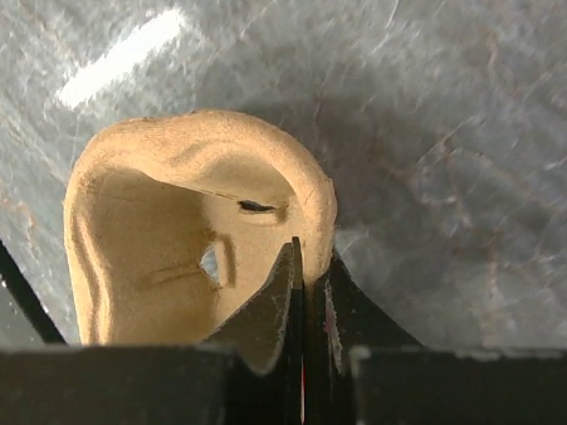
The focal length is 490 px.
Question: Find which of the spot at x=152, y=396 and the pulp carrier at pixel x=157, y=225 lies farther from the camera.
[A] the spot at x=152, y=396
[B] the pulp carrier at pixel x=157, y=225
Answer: B

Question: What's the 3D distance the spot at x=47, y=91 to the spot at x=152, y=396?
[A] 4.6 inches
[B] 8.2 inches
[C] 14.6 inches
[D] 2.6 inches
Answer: B

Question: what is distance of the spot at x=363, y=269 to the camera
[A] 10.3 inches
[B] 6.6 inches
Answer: B

